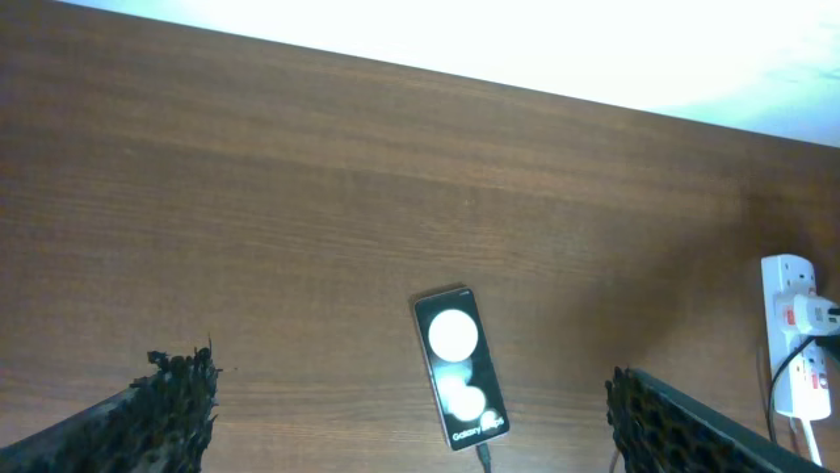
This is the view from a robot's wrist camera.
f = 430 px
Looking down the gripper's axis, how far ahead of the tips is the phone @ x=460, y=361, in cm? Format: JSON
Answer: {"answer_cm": 29}
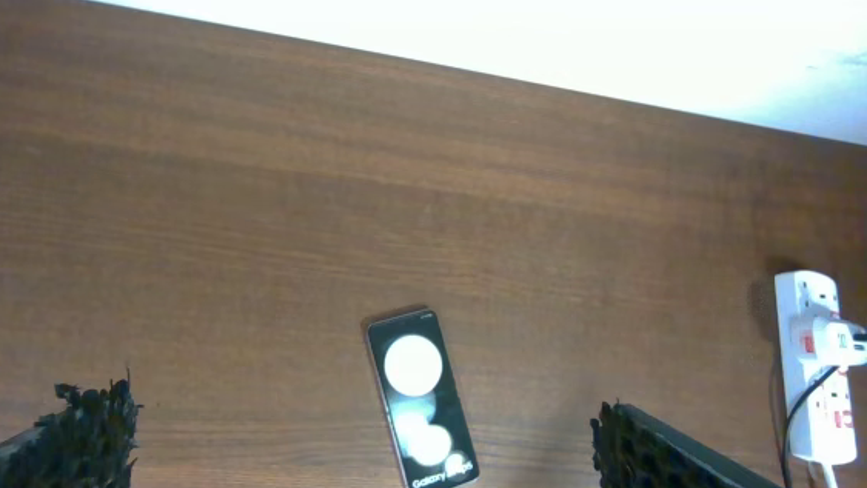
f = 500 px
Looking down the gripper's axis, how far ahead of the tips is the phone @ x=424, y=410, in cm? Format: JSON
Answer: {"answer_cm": 28}
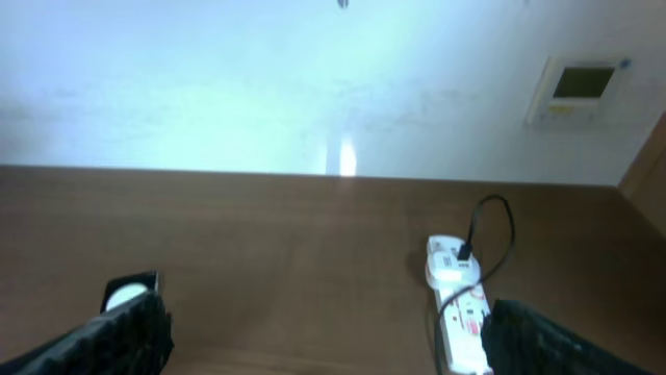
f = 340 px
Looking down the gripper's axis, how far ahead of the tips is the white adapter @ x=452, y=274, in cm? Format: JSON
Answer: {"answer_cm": 29}
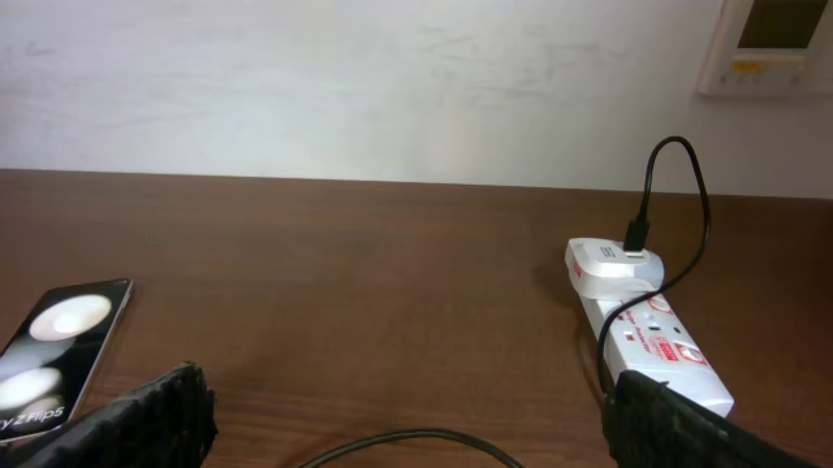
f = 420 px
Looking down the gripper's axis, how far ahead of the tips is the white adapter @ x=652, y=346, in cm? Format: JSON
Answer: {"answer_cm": 17}
